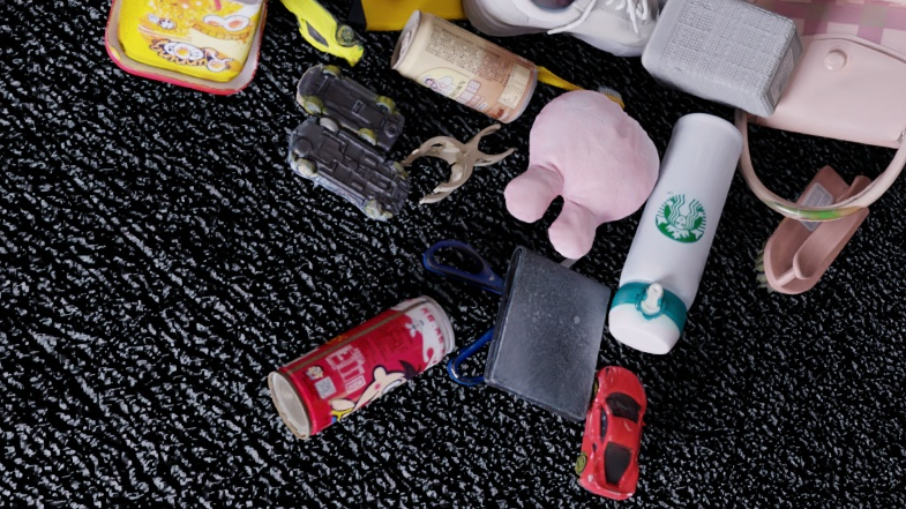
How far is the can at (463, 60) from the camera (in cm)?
90.4
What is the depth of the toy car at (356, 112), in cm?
85.7
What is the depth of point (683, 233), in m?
0.89
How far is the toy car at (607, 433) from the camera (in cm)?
85.9
